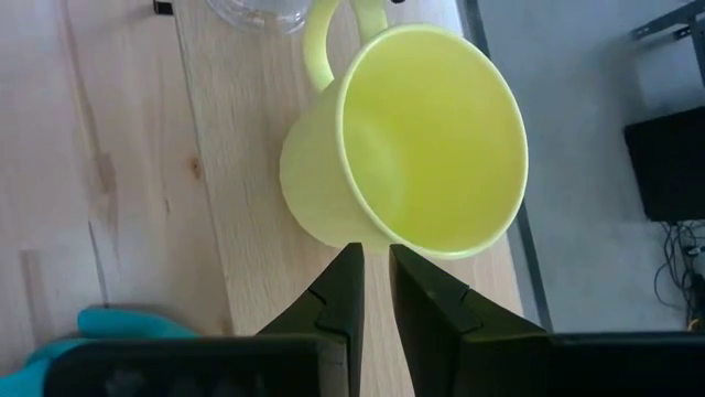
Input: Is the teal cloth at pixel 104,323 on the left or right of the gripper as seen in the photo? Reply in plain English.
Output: Left, I think.
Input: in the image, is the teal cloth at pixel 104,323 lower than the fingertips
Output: Yes.
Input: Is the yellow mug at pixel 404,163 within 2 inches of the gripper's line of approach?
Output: Yes
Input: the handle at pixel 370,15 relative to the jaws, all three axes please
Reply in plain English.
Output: 0.1 inches left, 2.8 inches up and 2.1 inches forward to reach the handle at pixel 370,15.
